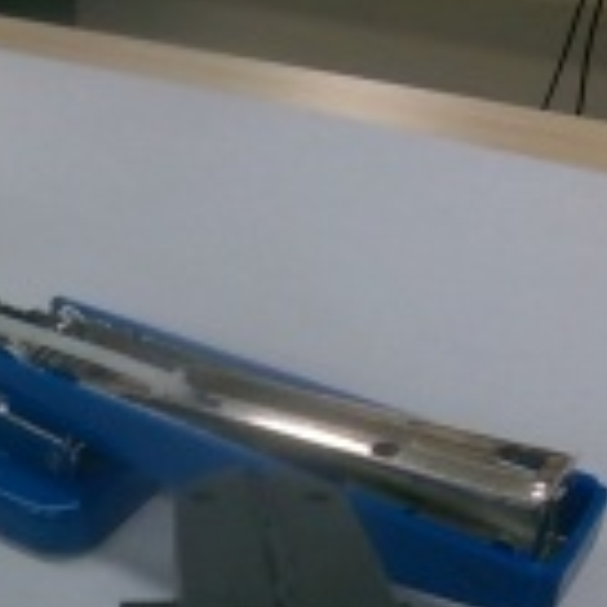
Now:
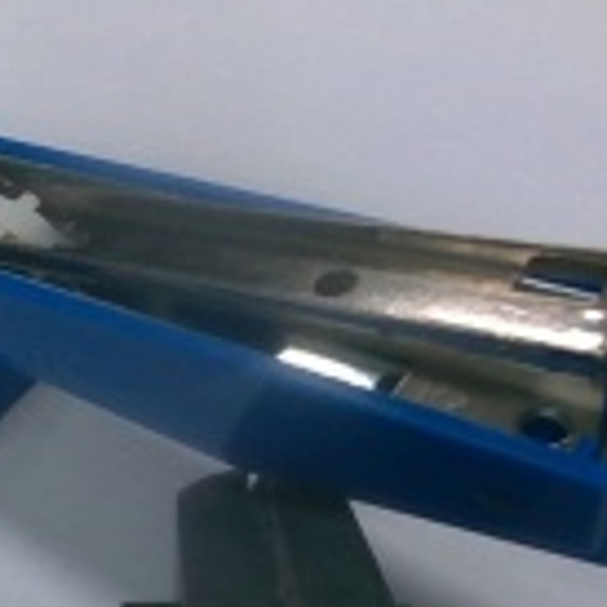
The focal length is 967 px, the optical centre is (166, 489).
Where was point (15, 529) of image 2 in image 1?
[149, 584]
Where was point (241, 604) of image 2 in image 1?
on the gripper
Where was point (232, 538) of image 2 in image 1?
on the gripper
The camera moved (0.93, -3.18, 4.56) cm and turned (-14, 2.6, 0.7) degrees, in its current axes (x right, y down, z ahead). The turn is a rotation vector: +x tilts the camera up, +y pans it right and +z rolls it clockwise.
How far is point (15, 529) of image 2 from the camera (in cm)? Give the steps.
In image 1: (149, 584)
Lens distortion: small
With the camera's turn undone = (149, 584) rotated by (14, -2.6, -0.7) degrees = (104, 347)
Parallax in y = 347 - 529 = -182 px
Pixels from centre = 347 - 489 = -142 px
Depth = (focal length * move down - pixels from centre * move ahead) / parallax = (967 * (-3.18) - (-142) * 4.56) / (-182) = (-3075.06 - (-647.52)) / (-182) = -2427.54 / (-182) = 13.3 cm
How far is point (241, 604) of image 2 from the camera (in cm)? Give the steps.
In image 1: it moves with the camera, so can't triangulate
Depth ~ 7.7 cm
